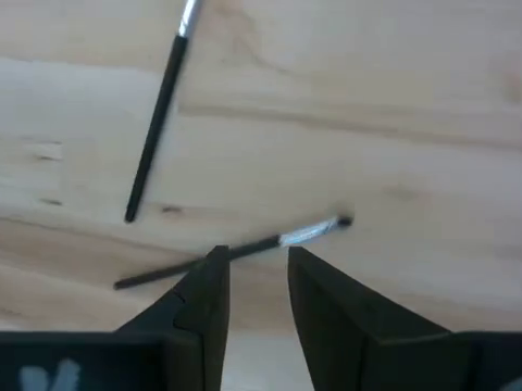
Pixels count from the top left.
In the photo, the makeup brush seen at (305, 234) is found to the right of the gripper.
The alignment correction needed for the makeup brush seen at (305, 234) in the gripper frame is 31 millimetres to the right and 26 millimetres down.
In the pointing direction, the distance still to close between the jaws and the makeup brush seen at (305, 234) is 69 millimetres.
